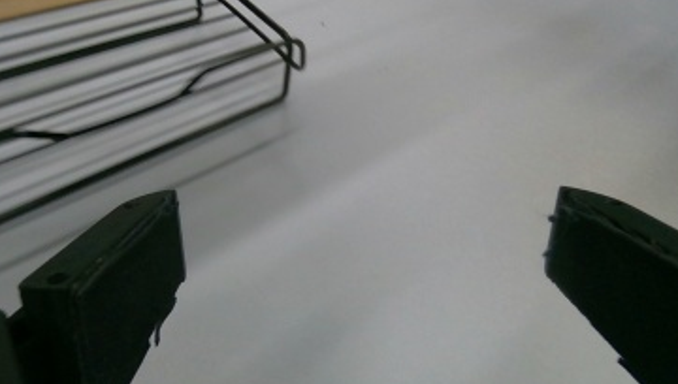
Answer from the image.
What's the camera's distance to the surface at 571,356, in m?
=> 0.184 m
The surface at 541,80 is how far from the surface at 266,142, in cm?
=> 22.2 cm
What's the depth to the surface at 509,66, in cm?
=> 32.3 cm
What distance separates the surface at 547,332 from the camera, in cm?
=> 18.9 cm
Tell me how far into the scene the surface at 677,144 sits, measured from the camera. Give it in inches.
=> 11.5 in
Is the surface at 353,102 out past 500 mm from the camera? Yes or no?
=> no
